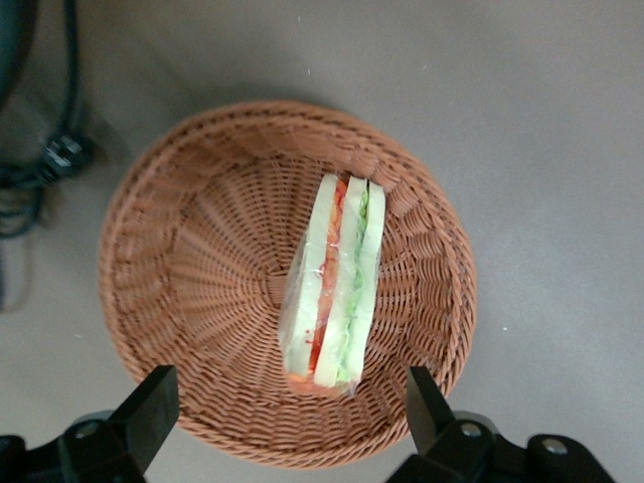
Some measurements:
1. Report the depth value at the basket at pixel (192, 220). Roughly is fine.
It's about 34 cm away.
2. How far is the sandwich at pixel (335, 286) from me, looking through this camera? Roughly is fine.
Somewhere near 24 cm.
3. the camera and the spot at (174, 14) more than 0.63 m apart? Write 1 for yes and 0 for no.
0
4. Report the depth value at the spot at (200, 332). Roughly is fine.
36 cm from the camera.
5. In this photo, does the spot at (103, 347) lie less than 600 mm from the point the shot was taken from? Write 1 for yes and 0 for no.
1
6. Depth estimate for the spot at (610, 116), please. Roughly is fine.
I'd estimate 29 cm.
